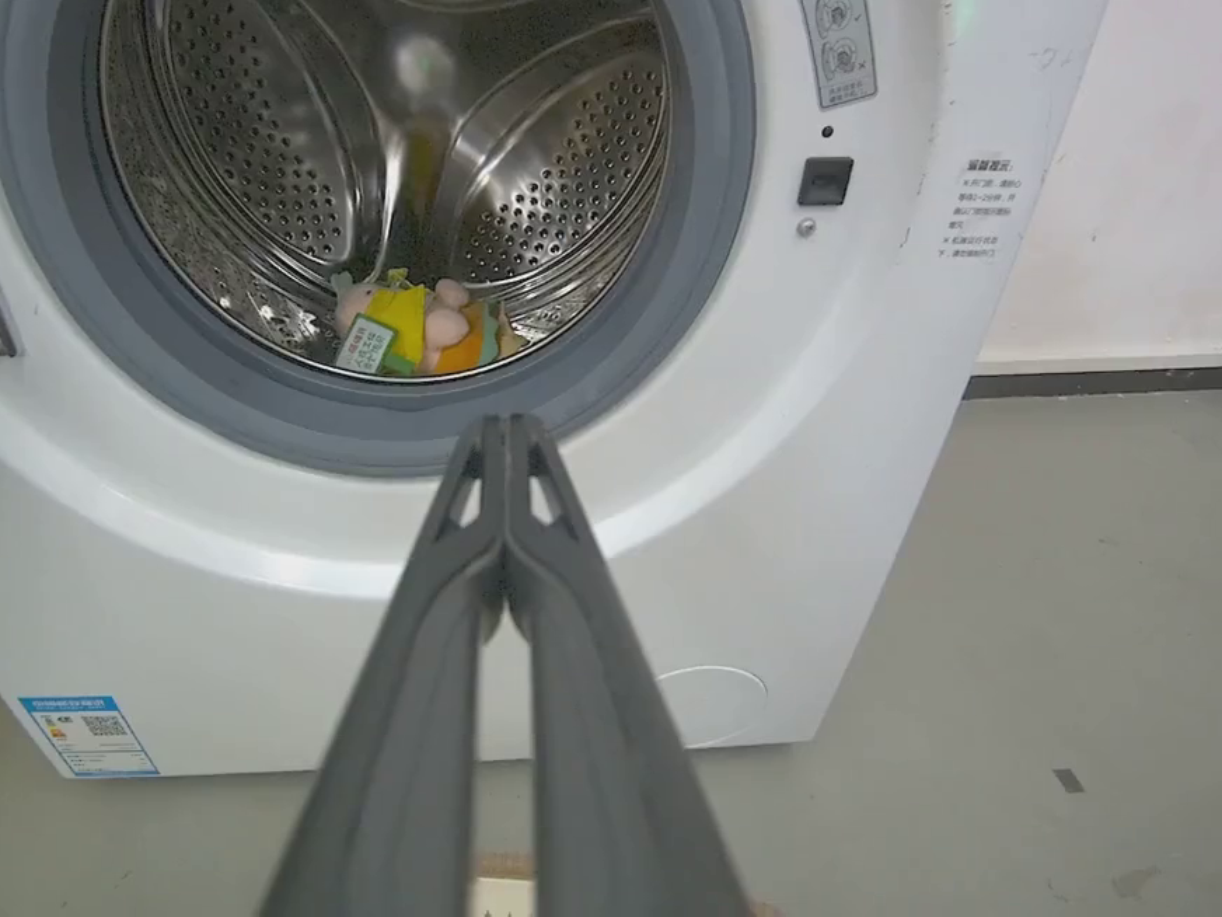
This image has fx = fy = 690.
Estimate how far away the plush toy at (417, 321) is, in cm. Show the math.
Actual span ≈ 13.8 cm
Opposite edges: (336, 326), (505, 317)
Apparent span = sqrt((505 - 336)^2 + (326 - 317)^2) = 169 px
Distance from the camera = focal length * actual span / apparent span = 690 * 13.8 / 169 = 56.3 cm
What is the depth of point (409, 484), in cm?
41.1
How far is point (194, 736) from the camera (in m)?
0.51
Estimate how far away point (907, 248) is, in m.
0.32
